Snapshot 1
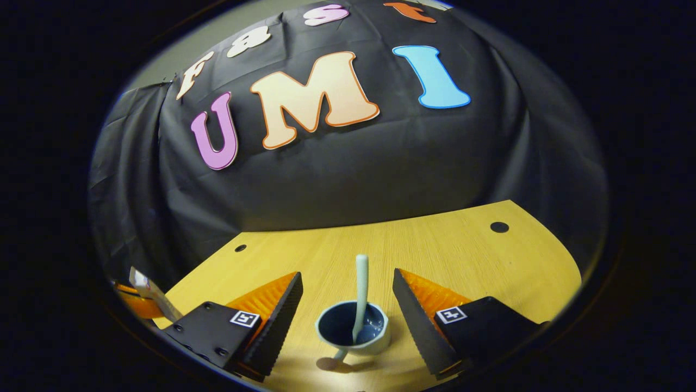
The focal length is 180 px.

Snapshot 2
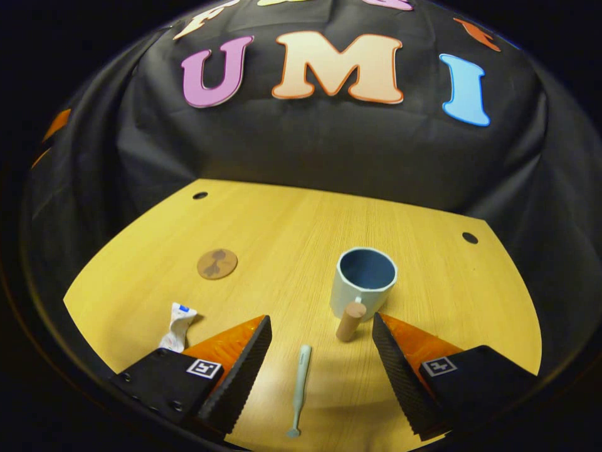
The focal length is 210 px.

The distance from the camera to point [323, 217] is five hundred twenty-six millimetres.
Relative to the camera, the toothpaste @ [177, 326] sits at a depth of two hundred twenty-one millimetres.
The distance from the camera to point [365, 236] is four hundred fifty-six millimetres.
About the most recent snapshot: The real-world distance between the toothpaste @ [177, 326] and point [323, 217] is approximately four hundred thirty-six millimetres.
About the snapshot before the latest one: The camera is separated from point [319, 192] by five hundred forty millimetres.
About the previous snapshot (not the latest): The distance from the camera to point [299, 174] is five hundred twenty-three millimetres.
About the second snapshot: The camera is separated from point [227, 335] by one hundred five millimetres.
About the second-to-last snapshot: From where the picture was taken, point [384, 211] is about five hundred thirty-four millimetres away.
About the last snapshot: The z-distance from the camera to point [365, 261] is two hundred seventy-six millimetres.
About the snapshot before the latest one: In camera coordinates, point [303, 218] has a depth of five hundred eighty-seven millimetres.
